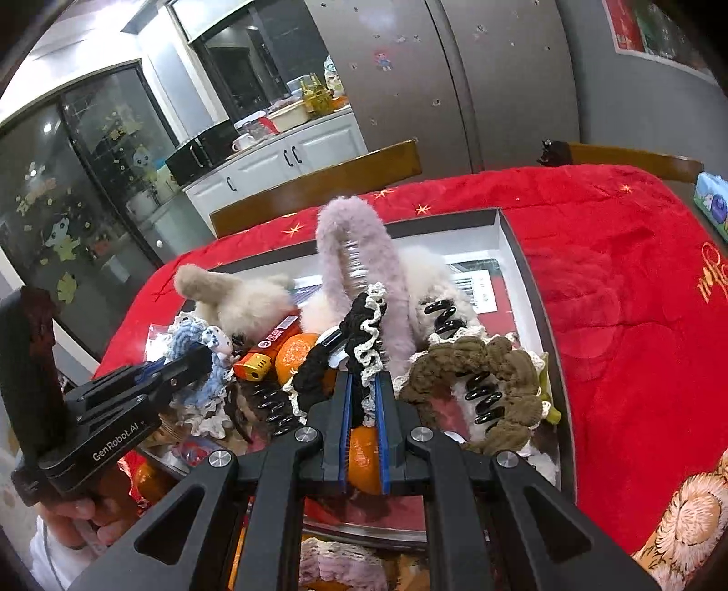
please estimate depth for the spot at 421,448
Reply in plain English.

That's 73 mm.

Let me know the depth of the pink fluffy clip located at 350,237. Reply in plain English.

Around 140 mm.

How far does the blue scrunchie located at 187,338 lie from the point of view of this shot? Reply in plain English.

The blue scrunchie located at 187,338 sits about 153 mm away.

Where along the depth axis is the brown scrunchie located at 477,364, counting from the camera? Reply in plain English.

106 mm from the camera.

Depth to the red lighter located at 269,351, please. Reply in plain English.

The camera is 163 mm from the red lighter located at 269,351.

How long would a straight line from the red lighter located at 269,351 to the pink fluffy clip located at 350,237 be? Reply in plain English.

Somewhere around 84 mm.

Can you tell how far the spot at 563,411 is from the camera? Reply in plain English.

It's 89 mm away.

